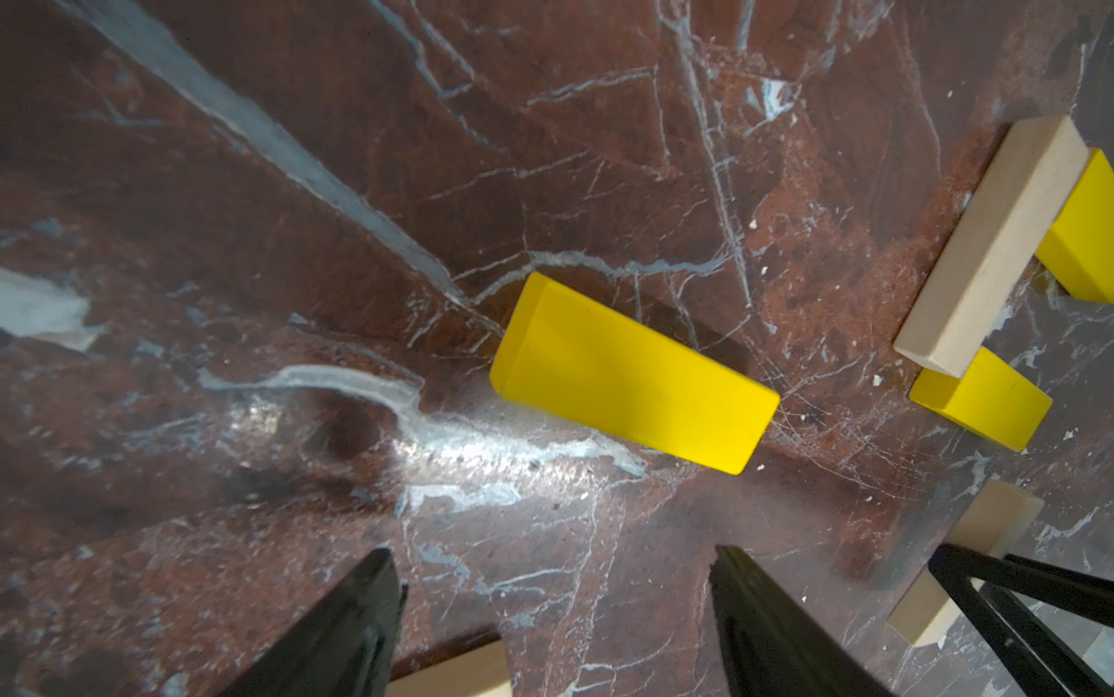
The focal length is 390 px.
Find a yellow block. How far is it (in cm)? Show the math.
Position in the image: (582, 364)
Endpoints: (608, 432), (657, 332)
Span in pixels = sqrt((657 - 608)^2 + (432 - 332)^2) = 111 px
True span: about 2.9 cm
Depth = focal length * true span / span in pixels = 390 * 2.9 / 111 = 10.2 cm
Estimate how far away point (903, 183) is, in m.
0.140
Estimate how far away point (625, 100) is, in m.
0.099
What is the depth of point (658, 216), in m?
0.112
